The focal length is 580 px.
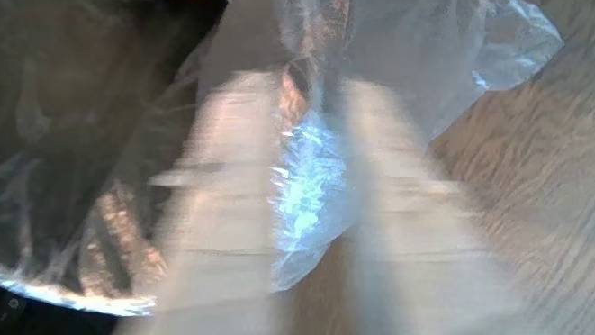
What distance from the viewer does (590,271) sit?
1.634 ft

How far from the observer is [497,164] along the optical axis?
46.6 cm

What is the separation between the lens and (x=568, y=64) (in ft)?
1.353

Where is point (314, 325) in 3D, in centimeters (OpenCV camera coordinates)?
(1.7, 16.5, 62.7)

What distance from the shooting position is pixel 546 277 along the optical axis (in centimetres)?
51.4

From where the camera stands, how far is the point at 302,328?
24.96 inches

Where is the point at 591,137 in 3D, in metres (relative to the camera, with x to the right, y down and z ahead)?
(0.213, -0.023, 0.435)

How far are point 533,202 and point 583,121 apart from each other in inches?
3.12

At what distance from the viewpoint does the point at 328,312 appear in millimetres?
611

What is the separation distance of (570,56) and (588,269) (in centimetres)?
18.9

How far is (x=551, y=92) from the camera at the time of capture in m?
0.425

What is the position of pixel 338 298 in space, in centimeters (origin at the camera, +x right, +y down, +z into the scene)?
(4.0, 13.0, 59.6)

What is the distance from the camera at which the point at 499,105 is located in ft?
1.446

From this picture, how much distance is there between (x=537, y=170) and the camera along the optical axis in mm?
461
